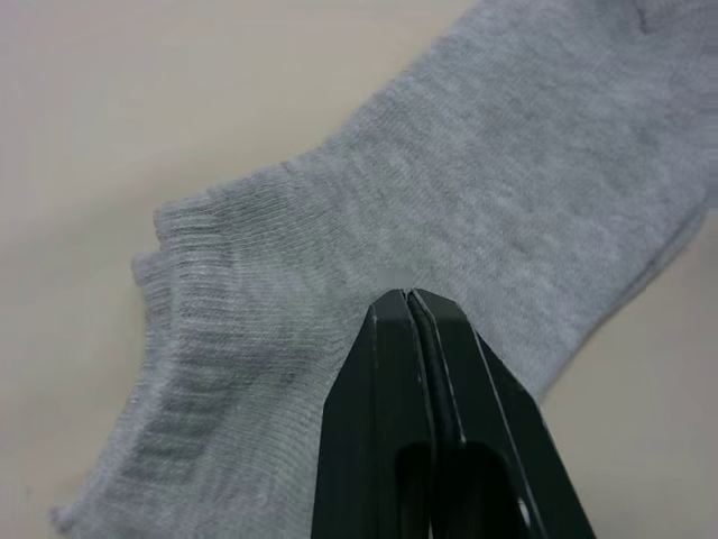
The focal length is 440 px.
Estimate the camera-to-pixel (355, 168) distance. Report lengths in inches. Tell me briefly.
Roughly 4.1 inches from the viewpoint.
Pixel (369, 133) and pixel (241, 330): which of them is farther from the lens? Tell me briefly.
Pixel (369, 133) is further.
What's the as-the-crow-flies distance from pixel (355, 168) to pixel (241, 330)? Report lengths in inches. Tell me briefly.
Just about 1.8 inches.
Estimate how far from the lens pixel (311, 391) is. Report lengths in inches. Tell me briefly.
Close to 3.5 inches.
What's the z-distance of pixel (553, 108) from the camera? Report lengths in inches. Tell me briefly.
Depth: 4.6 inches.
